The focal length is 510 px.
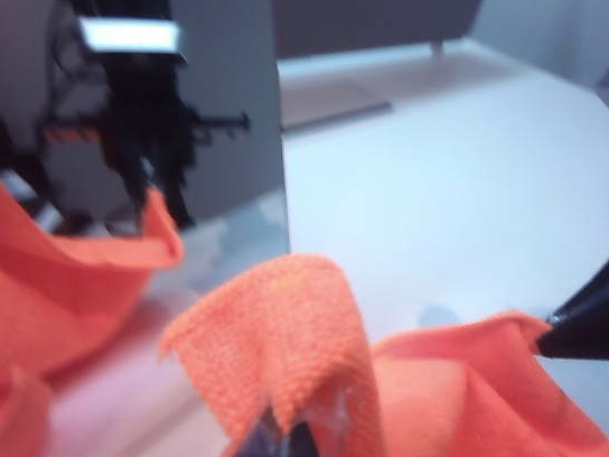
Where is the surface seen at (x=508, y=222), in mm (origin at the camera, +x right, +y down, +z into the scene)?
(203, -6, 497)

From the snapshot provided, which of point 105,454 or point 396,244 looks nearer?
point 105,454

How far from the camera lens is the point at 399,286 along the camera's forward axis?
0.388 metres

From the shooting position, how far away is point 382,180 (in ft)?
1.693

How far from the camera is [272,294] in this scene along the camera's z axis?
0.428 ft

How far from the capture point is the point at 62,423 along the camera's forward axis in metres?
0.256

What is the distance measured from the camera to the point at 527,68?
3.301ft

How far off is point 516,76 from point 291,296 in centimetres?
96.3

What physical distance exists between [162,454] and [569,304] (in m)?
0.207

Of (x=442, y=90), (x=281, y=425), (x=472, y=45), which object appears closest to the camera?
(x=281, y=425)

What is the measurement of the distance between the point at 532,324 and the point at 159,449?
19.0 cm

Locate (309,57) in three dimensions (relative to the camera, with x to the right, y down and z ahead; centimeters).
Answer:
(0.7, -23.8, 71.0)

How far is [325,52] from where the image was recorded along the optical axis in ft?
2.369

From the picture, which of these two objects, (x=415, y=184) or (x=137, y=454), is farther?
(x=415, y=184)

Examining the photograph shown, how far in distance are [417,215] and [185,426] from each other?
29.0 centimetres

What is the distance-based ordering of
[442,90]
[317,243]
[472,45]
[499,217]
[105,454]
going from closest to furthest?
1. [105,454]
2. [317,243]
3. [499,217]
4. [442,90]
5. [472,45]

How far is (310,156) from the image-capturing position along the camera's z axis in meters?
0.529

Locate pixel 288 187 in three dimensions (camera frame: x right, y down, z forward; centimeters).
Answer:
(-1.5, -3.8, 47.2)

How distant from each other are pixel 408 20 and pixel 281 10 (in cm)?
27.1

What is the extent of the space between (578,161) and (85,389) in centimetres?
63.9

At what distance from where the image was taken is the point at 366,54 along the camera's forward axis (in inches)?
34.09

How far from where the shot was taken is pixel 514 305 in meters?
0.392

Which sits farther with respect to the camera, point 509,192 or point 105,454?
point 509,192
